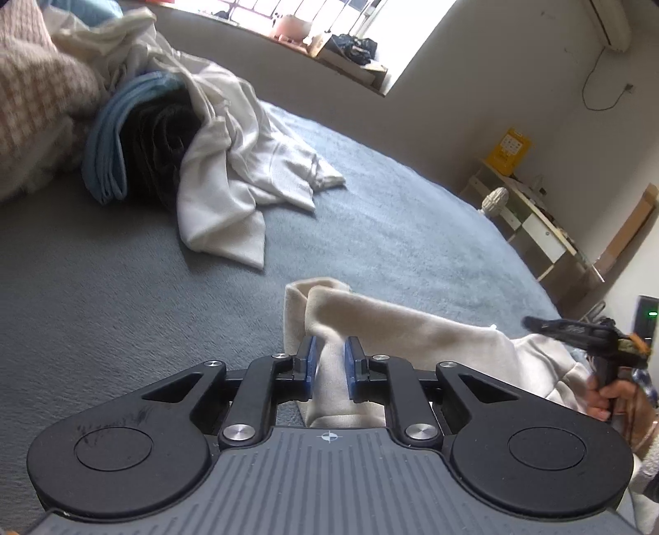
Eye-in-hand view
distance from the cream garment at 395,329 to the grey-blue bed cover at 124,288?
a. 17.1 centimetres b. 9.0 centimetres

a

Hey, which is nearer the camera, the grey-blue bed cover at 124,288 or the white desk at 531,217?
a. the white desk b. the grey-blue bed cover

b

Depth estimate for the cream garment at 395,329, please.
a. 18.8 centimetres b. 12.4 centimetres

a

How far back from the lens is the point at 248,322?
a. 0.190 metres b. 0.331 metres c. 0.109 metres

a

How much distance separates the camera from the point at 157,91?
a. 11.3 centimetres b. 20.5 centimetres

b

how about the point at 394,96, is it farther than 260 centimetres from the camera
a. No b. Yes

a

